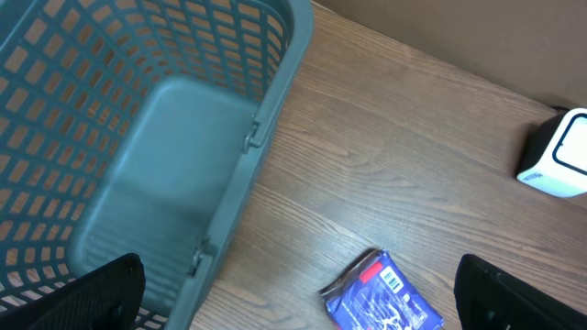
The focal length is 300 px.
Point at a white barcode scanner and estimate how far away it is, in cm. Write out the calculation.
Pixel: (553, 168)
Endpoints: (552, 118), (552, 194)
Size in the image = 194 - 118 = 76 px
Physical size ~ 12.9 cm
Depth = focal length * physical size / size in the image = 300 * 12.9 / 76 = 50.9 cm
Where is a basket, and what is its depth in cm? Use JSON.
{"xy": [145, 82], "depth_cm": 50.0}
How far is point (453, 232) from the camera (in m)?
0.501
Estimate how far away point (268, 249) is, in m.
0.491
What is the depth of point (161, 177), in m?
0.500
